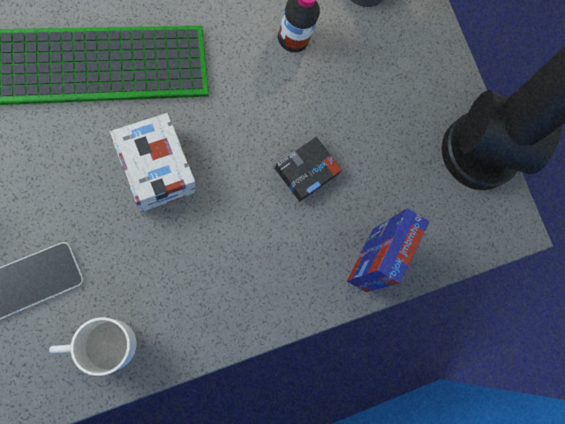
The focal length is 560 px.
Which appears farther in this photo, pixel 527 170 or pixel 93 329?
pixel 527 170

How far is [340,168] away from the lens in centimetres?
95.2

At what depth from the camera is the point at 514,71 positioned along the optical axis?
6.558ft

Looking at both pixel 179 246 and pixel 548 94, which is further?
pixel 179 246

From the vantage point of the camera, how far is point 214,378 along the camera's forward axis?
161.6 cm

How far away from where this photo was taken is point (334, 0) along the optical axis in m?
1.055

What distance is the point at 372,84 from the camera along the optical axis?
1029mm

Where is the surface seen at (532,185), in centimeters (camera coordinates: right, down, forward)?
(86.1, -9.3, 191.1)

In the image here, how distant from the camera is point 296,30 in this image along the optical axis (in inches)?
37.27

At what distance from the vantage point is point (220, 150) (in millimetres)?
957

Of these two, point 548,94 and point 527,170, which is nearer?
point 548,94

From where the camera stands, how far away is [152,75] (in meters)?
0.949

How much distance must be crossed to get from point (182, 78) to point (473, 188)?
552mm

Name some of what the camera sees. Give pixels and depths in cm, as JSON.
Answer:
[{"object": "keyboard", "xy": [93, 64], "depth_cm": 93.8}, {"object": "box", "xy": [388, 252], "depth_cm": 79.0}, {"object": "mug", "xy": [101, 346], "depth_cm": 85.6}]

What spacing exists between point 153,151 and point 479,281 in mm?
1301

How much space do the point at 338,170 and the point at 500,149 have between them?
0.261 m

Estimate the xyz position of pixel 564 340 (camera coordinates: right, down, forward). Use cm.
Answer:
(91.8, 41.8, 180.6)

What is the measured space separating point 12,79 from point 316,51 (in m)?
0.519
